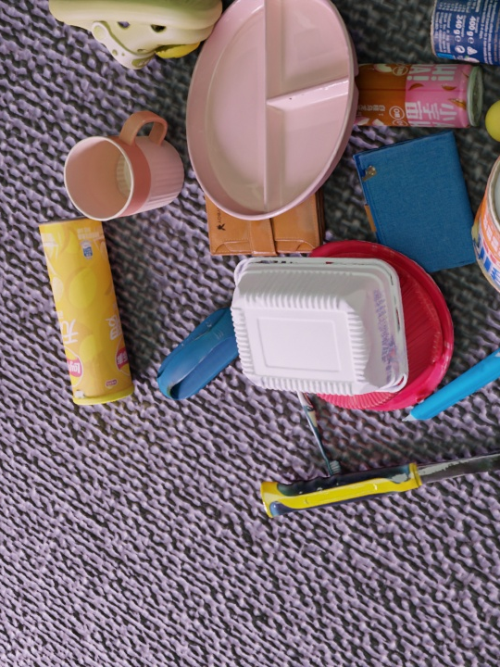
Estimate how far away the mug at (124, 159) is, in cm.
89.3
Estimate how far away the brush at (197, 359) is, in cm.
94.4
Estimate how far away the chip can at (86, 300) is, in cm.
98.0
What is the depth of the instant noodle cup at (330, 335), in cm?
80.8
